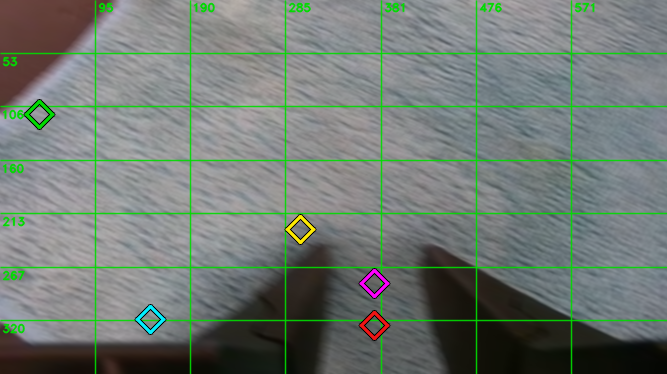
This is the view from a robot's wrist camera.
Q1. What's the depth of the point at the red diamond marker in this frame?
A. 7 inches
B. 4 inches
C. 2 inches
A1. B

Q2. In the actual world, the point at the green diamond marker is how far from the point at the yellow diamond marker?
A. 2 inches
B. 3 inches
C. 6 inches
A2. B

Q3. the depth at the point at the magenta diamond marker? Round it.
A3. 4 inches

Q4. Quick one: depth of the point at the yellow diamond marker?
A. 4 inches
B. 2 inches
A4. A

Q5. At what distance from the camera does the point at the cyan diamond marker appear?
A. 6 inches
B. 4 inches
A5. B

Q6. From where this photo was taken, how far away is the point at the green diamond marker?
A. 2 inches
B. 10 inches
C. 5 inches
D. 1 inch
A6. C

